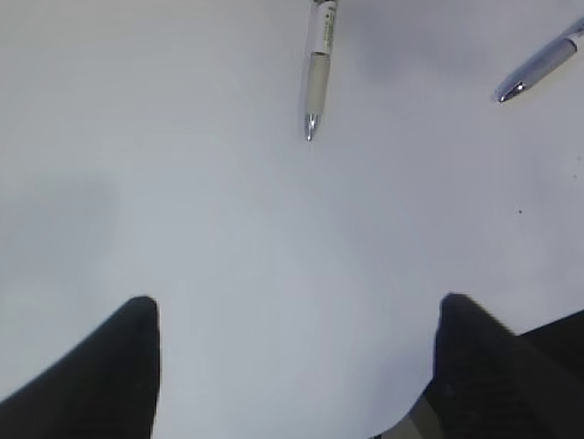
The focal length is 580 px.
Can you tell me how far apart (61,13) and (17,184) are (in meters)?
0.113

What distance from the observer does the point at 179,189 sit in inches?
14.46

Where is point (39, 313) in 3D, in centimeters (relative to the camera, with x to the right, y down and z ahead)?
(-15.7, 5.8, 36.9)

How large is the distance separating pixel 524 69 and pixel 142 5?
9.64 inches

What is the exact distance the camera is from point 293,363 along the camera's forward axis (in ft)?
1.198

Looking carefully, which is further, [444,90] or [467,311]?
[444,90]

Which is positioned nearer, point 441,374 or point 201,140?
point 441,374

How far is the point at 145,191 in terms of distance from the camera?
368 mm

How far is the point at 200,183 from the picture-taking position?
14.44 inches

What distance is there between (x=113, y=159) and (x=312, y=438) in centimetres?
21.2

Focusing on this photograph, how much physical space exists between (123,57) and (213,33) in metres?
0.060

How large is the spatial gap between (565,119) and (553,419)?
1.078ft

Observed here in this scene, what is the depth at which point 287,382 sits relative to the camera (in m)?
0.365

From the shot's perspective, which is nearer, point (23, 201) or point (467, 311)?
point (467, 311)

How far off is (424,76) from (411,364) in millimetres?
179

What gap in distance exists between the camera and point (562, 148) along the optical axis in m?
0.363

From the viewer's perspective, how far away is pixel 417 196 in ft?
1.194

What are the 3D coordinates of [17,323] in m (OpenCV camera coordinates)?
(-0.171, 0.064, 0.369)

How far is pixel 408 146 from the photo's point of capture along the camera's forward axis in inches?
14.35

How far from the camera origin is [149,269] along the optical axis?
14.46 inches

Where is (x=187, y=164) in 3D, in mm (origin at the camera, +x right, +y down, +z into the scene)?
(-66, -35, 367)
